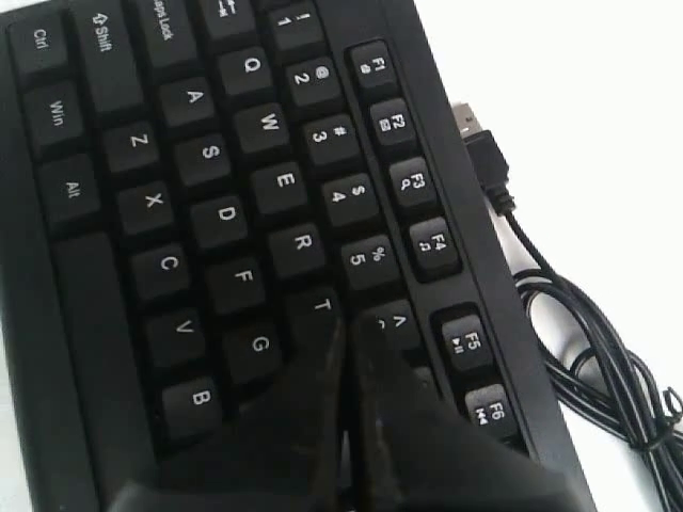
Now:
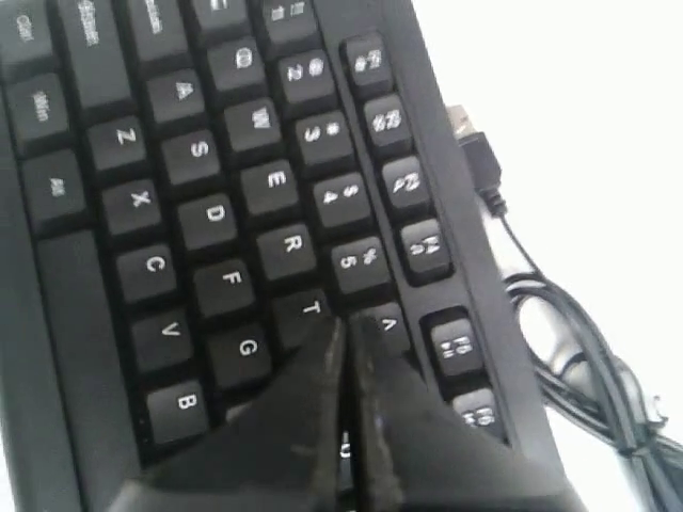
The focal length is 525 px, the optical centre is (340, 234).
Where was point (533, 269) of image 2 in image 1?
[540, 266]
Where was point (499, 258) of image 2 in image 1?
[507, 255]
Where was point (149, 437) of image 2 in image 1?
[165, 433]
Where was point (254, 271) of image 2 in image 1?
[265, 269]
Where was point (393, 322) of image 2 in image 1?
[403, 319]
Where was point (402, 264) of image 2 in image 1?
[411, 261]
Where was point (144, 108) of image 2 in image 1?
[157, 113]
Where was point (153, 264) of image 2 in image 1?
[166, 263]
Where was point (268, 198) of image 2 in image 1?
[278, 199]
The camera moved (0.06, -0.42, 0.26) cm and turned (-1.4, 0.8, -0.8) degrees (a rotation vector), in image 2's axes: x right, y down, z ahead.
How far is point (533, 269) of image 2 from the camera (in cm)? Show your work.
Same point in image 1: (540, 266)
Lens distortion: small
With the camera's turn undone = (540, 266) rotated by (1.4, -0.8, 0.8) degrees = (531, 256)
Disparity in y = 256 - 269 = -13 px
Pixels from centre = 256 - 234 = 22 px
Depth = (focal length * move down - pixels from centre * move ahead) / disparity = (525 * (-0.42) - 22 * 0.26) / (-13) = (-220.5 - 5.72) / (-13) = -226.22 / (-13) = 17.4 cm
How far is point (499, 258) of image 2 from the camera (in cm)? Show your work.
Same point in image 1: (507, 255)
Lens distortion: small
With the camera's turn undone = (507, 255) rotated by (1.4, -0.8, 0.8) degrees = (499, 244)
Disparity in y = 244 - 258 = -14 px
Pixels from centre = 244 - 234 = 10 px
Depth = (focal length * move down - pixels from centre * move ahead) / disparity = (525 * (-0.42) - 10 * 0.26) / (-14) = (-220.5 - 2.6) / (-14) = -223.1 / (-14) = 15.9 cm
